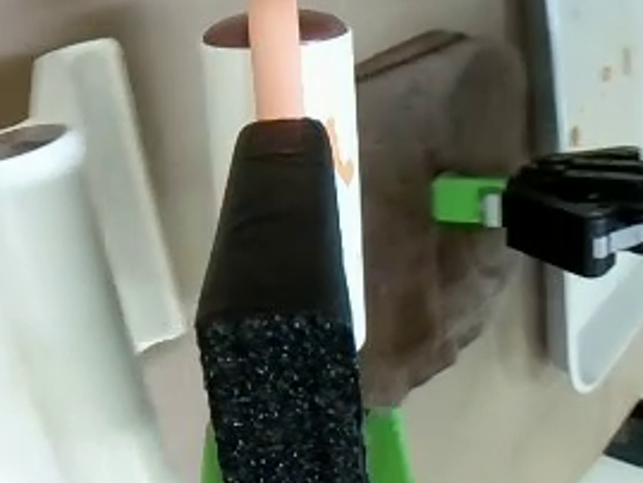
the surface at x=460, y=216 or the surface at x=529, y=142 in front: the surface at x=460, y=216
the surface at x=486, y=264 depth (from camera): 46.6 centimetres
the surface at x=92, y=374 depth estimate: 17.3 centimetres
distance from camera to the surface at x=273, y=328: 9.7 centimetres
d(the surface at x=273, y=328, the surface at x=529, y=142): 45.5 centimetres
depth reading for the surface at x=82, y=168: 16.4 centimetres
